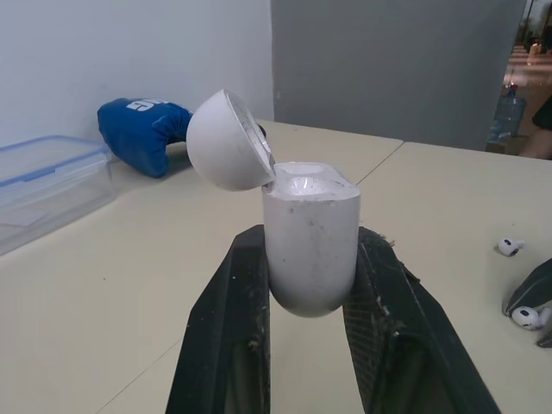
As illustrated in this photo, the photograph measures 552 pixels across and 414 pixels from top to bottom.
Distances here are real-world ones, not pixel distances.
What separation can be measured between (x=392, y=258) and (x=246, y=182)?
35 mm

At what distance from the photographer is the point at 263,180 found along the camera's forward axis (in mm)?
73

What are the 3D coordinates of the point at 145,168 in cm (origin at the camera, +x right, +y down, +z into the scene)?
(-21.1, -6.0, 53.9)

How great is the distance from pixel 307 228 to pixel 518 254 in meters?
0.321

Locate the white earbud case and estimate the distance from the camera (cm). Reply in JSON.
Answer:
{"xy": [310, 241], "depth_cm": 6.8}

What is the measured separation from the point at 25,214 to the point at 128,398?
0.953 feet

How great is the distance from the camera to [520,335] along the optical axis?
8.90 inches

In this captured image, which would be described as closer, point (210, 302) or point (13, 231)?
point (210, 302)

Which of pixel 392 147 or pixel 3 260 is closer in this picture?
pixel 3 260

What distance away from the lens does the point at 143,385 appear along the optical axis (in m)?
0.207

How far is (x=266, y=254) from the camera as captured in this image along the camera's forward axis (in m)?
0.077

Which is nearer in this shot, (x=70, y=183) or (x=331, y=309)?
(x=331, y=309)

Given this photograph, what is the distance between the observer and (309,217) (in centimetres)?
6.7

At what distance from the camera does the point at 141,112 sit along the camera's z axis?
511 millimetres

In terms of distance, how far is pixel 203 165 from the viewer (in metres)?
0.073

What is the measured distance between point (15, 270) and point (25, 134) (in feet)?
0.872

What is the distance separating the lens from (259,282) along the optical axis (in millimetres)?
67

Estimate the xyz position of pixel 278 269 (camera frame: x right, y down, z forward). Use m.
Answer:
(0.000, 0.014, 0.073)
